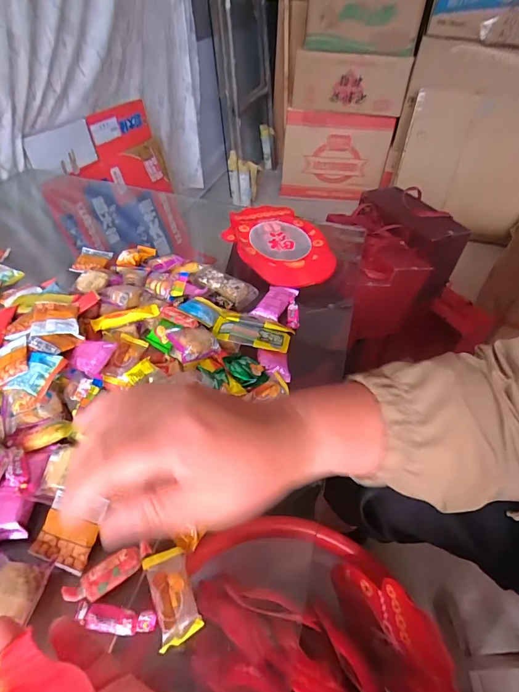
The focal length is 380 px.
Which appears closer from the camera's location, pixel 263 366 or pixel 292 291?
pixel 263 366

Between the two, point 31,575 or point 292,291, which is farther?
point 292,291

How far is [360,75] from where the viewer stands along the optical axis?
125.6cm

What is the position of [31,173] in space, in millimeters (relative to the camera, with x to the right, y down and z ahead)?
(-524, -396, 865)

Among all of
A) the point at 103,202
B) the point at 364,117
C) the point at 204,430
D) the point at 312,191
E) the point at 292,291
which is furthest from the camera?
the point at 312,191

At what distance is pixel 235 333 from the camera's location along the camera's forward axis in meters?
0.481

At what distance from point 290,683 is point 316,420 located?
343 mm

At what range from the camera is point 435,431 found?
27.1 cm

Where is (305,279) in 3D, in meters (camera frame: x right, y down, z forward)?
(0.073, -0.105, 0.598)

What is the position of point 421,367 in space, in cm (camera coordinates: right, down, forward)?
(12.7, 1.7, 29.5)

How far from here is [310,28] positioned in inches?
45.66

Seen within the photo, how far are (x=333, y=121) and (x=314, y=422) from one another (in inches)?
61.61

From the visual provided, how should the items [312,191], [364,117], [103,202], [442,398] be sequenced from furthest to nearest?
[312,191]
[364,117]
[103,202]
[442,398]

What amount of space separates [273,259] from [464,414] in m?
0.428

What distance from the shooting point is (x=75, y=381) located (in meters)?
0.399

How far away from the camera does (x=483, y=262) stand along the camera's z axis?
5.043 feet

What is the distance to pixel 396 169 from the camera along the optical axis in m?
1.576

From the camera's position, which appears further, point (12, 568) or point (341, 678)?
point (341, 678)

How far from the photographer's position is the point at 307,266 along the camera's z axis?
2.082ft

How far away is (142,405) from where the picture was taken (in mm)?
215

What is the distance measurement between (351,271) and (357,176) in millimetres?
1201

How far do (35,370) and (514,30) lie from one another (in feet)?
5.171

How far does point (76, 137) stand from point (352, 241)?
29.26 inches
